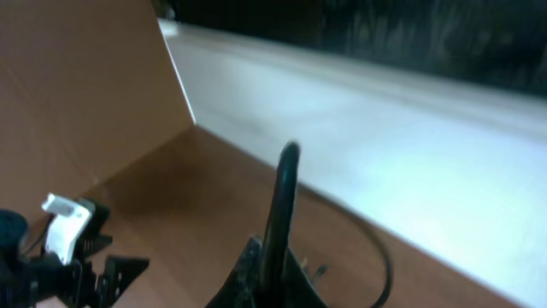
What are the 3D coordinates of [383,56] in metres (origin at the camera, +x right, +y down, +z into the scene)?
(0.217, -0.185, 0.535)

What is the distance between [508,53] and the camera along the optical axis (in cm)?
39.5

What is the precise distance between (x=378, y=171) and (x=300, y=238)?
261mm

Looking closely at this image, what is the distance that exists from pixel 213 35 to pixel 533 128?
757 mm

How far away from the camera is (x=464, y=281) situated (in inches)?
23.23

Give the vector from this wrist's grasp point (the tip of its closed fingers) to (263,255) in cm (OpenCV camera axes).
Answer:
(-0.2, -0.6, -1.6)

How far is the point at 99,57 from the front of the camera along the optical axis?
0.78 meters

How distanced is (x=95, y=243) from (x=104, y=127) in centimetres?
55.8

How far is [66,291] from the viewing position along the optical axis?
346 mm

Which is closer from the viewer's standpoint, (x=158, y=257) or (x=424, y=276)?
(x=424, y=276)

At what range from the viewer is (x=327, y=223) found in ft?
2.42

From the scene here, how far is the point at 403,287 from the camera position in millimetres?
596

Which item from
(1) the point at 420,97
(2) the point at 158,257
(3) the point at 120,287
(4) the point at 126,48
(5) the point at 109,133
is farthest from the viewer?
(5) the point at 109,133

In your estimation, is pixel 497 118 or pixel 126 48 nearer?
pixel 497 118

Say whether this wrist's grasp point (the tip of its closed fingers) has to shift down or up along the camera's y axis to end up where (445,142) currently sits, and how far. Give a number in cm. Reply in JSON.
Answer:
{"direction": "up", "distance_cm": 5.2}

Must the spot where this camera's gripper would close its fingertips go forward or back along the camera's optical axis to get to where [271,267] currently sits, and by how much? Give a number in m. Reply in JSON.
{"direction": "back", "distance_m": 0.020}

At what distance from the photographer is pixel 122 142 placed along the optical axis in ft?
3.11

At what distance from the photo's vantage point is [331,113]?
2.020 ft

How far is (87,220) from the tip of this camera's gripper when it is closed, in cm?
35.8

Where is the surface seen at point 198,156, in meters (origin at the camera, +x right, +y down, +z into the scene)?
(-0.265, 0.012, 1.012)

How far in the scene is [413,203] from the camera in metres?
0.59

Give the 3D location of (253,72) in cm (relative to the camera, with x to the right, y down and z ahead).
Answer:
(-4.7, -21.0, 72.7)

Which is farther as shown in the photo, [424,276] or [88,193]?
[88,193]

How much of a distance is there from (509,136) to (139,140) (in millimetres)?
1011

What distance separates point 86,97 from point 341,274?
2.766 feet

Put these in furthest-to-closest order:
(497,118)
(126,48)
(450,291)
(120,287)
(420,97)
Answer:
1. (126,48)
2. (450,291)
3. (420,97)
4. (497,118)
5. (120,287)

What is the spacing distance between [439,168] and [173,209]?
0.70 m
